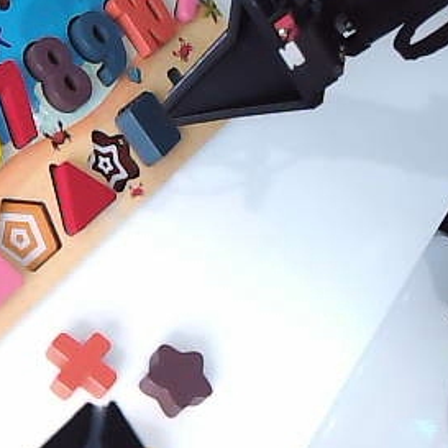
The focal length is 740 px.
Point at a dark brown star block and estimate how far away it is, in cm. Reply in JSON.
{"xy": [176, 381], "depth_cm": 40.7}
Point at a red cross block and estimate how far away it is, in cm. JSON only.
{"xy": [81, 361], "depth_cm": 38.8}
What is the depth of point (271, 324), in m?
0.477
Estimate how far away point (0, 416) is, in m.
0.367
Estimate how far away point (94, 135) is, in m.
0.449
